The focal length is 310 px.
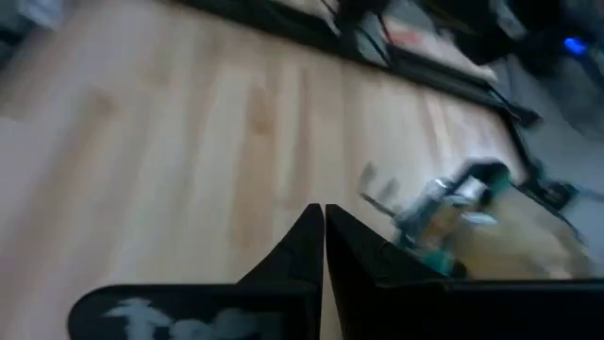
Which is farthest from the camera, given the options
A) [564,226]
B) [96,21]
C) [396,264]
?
[96,21]

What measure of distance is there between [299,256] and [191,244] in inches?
9.47

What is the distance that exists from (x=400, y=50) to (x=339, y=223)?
539 millimetres

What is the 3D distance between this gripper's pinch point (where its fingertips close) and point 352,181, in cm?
28.0

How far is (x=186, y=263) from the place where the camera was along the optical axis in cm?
27.2

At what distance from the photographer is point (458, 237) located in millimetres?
251

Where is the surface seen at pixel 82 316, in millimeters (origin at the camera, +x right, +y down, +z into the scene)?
(-26, 18, 36)

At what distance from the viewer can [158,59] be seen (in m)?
0.369

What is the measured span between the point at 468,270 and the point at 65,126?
0.385m

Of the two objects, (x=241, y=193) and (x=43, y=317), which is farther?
(x=241, y=193)

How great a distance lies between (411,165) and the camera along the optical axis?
43.7 cm

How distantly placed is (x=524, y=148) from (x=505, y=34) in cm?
41.3

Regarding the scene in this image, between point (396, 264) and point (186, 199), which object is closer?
point (396, 264)

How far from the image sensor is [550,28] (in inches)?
8.52

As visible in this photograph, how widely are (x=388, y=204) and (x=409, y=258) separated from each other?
33.2 cm

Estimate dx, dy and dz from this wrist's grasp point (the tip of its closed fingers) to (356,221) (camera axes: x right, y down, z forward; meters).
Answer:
(0.006, -0.003, -0.019)

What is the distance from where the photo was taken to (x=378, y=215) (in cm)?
37.4

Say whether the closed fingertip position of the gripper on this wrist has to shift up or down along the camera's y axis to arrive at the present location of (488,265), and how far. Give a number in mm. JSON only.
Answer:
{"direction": "down", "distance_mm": 61}

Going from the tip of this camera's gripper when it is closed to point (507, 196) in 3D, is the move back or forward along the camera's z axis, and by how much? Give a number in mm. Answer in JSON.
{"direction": "forward", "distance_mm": 136}

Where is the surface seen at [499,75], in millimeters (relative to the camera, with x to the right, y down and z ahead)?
(412, -193, 632)

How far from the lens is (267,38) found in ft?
1.509

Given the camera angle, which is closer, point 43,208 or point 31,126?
point 43,208

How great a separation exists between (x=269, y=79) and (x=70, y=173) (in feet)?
0.830

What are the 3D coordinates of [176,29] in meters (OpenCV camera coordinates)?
(-0.164, -0.182, 0.403)

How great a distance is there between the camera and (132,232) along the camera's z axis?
0.268 meters

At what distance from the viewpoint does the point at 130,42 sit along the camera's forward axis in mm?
365

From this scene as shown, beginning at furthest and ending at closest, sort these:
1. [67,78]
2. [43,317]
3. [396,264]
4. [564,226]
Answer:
[67,78] > [564,226] > [43,317] > [396,264]
